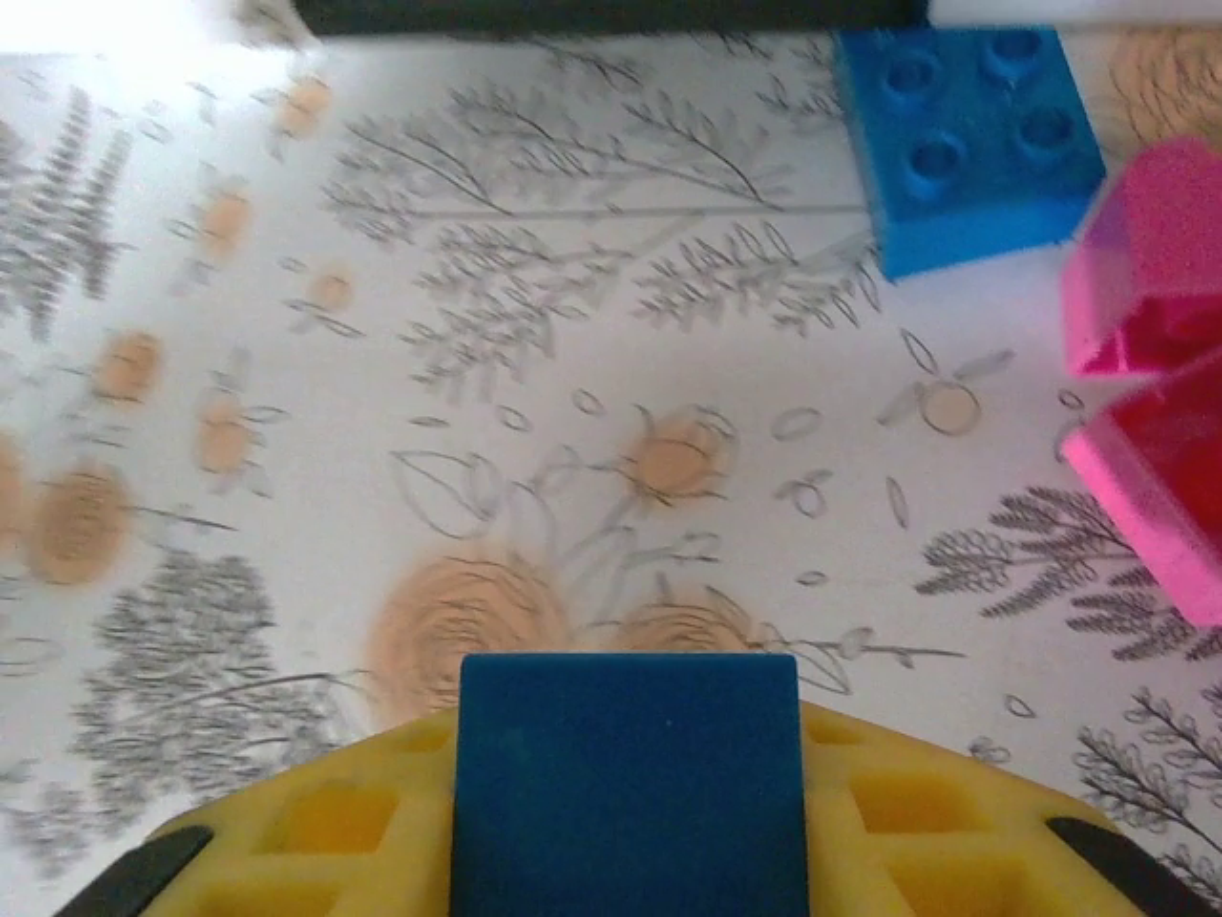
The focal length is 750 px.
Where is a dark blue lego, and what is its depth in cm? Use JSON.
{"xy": [631, 784], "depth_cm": 6.7}
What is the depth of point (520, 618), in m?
0.14
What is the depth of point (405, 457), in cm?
15.4
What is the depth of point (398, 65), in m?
0.18
